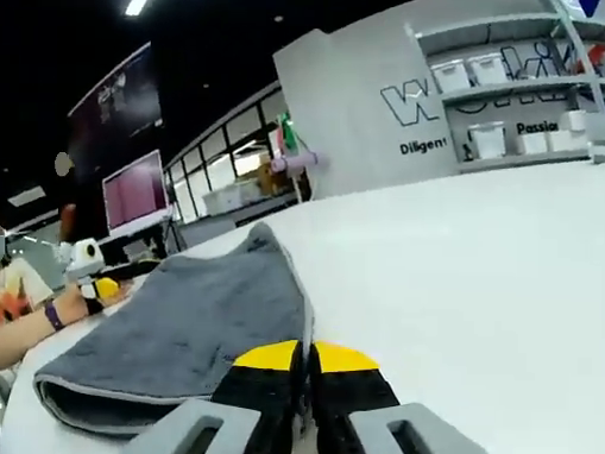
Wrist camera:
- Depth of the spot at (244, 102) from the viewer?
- Looks like 4.02 m.
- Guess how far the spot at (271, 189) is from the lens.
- About 3.00 m.
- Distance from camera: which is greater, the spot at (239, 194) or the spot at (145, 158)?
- That would be the spot at (239, 194).
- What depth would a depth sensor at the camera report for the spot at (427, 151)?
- Roughly 2.29 m.
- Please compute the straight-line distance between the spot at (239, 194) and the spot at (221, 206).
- Approximately 0.22 m.
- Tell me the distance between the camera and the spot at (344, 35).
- Estimated at 2.30 m.
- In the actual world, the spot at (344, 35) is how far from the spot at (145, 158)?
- Best guess: 2.73 m.
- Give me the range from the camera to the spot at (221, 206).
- It's roughly 2.45 m from the lens.
